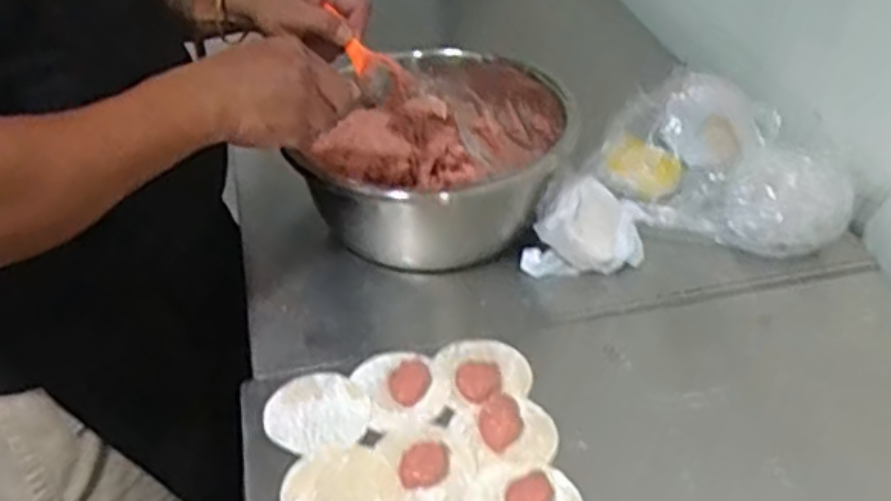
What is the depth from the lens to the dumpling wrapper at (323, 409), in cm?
72.0
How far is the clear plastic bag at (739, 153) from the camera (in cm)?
91.6
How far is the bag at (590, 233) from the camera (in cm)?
87.0
